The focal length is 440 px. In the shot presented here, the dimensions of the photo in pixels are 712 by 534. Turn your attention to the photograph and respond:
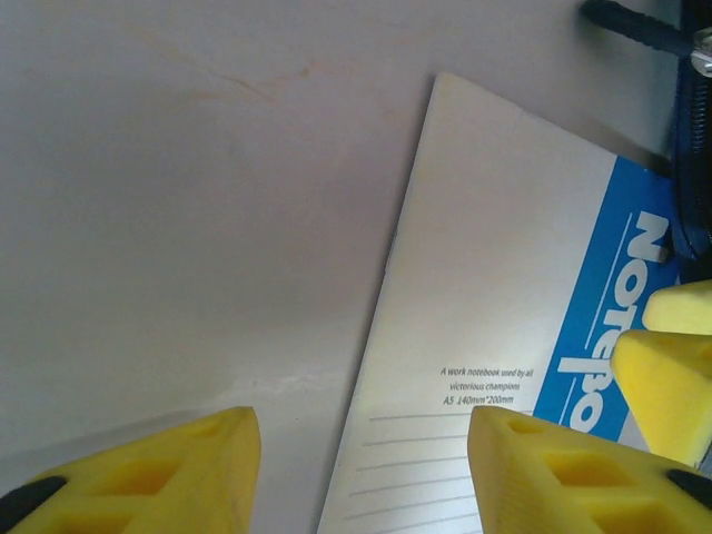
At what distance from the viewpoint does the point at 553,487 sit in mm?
60

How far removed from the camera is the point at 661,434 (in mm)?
115

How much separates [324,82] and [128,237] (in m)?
0.052

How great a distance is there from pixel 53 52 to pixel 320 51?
4.9 centimetres

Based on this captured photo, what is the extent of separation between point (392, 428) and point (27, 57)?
0.121 meters

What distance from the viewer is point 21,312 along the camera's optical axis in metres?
0.081

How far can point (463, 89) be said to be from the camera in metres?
0.112

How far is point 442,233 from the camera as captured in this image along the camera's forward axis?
0.120 metres

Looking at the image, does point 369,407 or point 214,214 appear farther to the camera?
point 369,407

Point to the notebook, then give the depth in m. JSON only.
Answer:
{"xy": [501, 278], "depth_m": 0.134}

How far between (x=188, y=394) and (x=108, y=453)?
0.029 m

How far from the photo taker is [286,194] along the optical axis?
3.86 inches

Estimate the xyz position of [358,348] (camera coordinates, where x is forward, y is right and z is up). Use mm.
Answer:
(117, 1, -22)

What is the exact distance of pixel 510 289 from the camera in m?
0.137

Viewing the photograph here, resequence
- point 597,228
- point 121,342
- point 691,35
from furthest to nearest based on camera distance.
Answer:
point 597,228 → point 691,35 → point 121,342

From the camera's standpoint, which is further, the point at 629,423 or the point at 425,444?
the point at 629,423

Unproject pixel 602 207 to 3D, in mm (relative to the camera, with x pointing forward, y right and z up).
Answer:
(146, 83, 20)

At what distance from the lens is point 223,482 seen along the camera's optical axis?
7.2 cm
